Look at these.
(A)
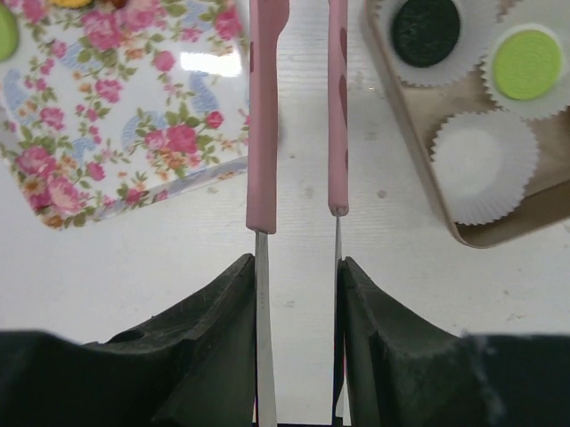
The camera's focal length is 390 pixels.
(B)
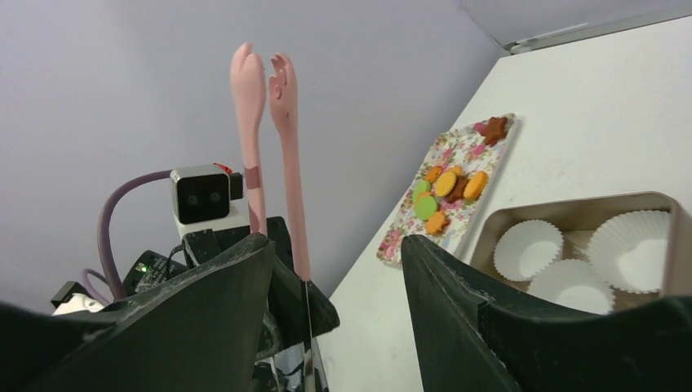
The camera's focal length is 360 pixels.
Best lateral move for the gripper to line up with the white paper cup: right.
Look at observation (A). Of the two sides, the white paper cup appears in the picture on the right.
